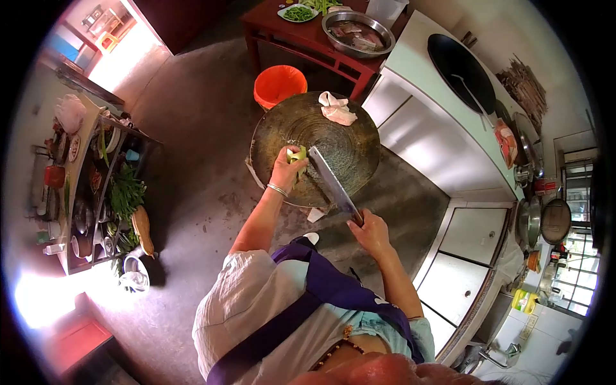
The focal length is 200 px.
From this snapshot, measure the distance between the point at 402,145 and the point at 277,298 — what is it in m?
1.314

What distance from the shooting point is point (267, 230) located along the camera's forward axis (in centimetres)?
45.2

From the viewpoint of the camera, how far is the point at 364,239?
0.433m

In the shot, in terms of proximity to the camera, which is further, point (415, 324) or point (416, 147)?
point (416, 147)

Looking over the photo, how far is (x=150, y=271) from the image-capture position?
123.8 cm

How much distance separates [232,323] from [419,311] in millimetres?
392

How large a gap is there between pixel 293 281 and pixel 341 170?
40.9cm

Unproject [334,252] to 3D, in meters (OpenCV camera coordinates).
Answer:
(0.220, 0.359, 1.416)

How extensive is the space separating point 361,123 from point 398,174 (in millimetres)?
1034

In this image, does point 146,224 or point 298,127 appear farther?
point 146,224

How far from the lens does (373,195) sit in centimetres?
146.7

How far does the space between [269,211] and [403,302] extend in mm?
376

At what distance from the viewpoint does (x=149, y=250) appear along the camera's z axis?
1231 mm

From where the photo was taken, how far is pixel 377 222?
1.427ft

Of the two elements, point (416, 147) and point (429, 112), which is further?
point (416, 147)

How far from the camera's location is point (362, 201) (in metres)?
1.466

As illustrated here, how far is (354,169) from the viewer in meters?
0.588

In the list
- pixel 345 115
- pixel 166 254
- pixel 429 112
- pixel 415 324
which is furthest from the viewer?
pixel 166 254

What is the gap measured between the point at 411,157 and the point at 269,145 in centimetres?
116.6

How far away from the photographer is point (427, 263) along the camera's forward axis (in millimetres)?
1349

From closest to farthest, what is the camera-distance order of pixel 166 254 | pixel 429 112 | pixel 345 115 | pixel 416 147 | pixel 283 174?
1. pixel 283 174
2. pixel 345 115
3. pixel 429 112
4. pixel 416 147
5. pixel 166 254

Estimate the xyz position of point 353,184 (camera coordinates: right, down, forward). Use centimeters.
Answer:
(14.8, -6.0, 58.7)

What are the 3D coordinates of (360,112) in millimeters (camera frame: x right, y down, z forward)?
(188, -308, 600)
